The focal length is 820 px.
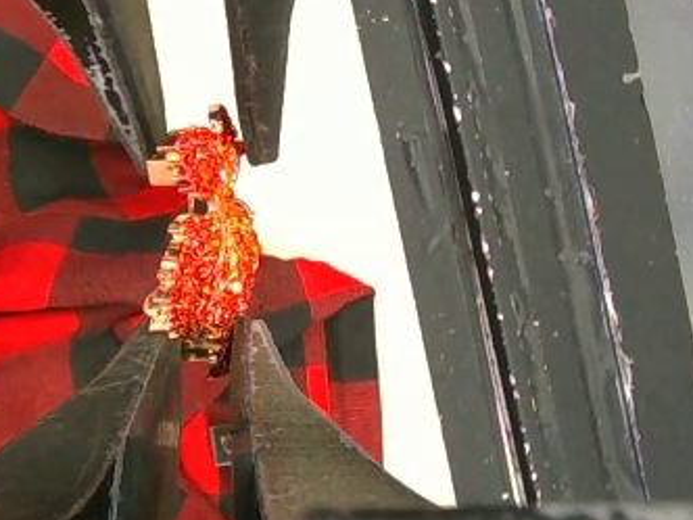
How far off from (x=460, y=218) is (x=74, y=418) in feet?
1.10

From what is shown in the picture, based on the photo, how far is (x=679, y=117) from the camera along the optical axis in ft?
1.49

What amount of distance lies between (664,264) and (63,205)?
12.20 inches

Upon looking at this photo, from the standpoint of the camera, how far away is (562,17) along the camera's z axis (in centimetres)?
42.7

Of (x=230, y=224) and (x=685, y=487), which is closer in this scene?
(x=230, y=224)

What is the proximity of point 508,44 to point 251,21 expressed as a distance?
1.059ft

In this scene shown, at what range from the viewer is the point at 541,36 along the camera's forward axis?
423 mm

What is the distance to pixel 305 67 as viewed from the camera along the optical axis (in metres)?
0.38

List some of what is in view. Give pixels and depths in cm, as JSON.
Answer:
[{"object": "brooch", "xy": [203, 239], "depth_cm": 13.1}]

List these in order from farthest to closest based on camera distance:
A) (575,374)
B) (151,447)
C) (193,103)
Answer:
(575,374) > (193,103) > (151,447)

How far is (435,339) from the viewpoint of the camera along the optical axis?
1.339 feet

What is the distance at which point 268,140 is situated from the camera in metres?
0.14

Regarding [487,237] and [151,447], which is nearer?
[151,447]

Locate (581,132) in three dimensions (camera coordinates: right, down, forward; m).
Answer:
(0.119, -0.066, 0.430)

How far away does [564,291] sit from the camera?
0.43 meters

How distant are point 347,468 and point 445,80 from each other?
34.7 cm

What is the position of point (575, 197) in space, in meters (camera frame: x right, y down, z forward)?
(0.116, -0.033, 0.430)

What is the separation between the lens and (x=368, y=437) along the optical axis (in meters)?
0.38
